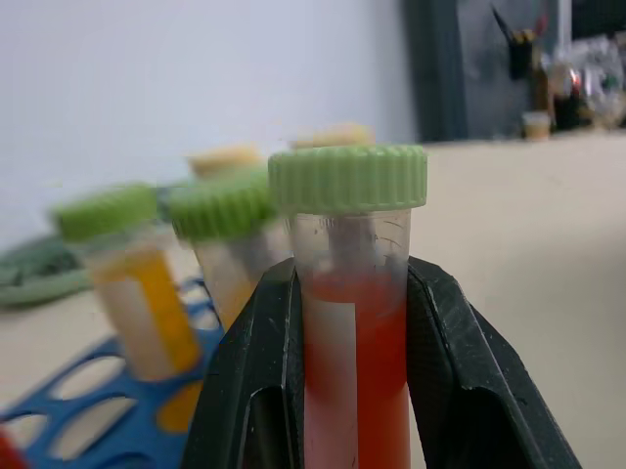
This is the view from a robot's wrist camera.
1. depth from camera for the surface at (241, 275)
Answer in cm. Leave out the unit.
11.0
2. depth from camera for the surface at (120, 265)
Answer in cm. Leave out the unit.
13.7
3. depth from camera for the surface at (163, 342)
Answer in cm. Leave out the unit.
14.8
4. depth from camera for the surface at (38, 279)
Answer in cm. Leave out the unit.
39.9
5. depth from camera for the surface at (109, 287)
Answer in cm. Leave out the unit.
14.0
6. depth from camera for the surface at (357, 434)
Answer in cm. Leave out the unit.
8.1
